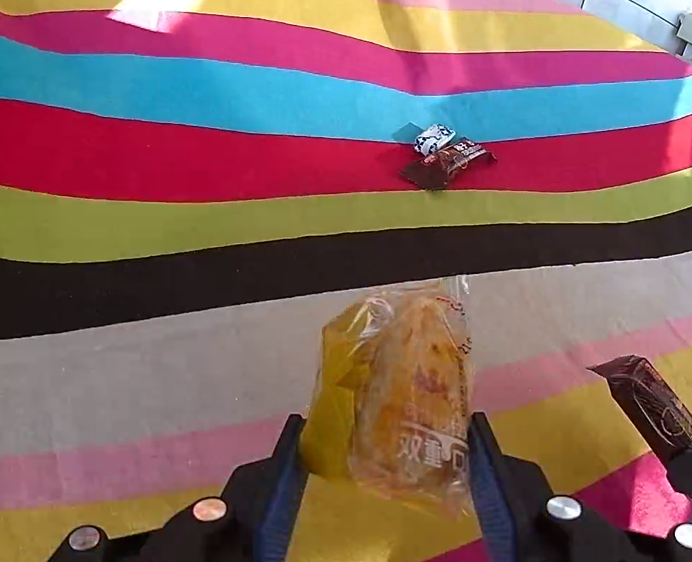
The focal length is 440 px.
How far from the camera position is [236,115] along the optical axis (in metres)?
0.295

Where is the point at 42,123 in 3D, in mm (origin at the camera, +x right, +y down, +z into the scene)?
(-191, -101, 213)

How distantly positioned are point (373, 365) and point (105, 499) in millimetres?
111

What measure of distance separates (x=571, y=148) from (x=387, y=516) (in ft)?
1.212

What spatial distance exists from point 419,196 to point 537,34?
0.877 ft

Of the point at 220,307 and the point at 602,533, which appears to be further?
the point at 220,307

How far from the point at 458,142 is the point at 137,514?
1.078 feet

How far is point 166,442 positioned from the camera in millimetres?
144

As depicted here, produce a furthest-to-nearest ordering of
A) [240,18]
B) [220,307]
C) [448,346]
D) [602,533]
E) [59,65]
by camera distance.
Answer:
[240,18]
[59,65]
[220,307]
[448,346]
[602,533]

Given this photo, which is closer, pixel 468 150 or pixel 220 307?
pixel 220 307

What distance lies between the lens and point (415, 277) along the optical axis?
0.228m

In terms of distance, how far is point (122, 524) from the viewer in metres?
0.118

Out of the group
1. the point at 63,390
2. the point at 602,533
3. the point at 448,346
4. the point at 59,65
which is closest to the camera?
the point at 602,533

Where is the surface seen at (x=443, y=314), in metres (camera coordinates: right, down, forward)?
(0.025, 0.009, 0.110)

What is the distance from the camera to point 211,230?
0.781 ft

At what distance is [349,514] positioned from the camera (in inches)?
5.27

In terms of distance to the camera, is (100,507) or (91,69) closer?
(100,507)

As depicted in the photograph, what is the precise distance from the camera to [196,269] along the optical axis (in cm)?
21.4

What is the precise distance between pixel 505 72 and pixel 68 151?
386mm

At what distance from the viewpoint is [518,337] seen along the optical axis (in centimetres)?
20.5

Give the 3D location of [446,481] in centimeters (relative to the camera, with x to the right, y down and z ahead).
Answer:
(2.2, 4.5, 8.9)

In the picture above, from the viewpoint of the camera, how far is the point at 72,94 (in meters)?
0.233

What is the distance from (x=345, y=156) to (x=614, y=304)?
0.693ft
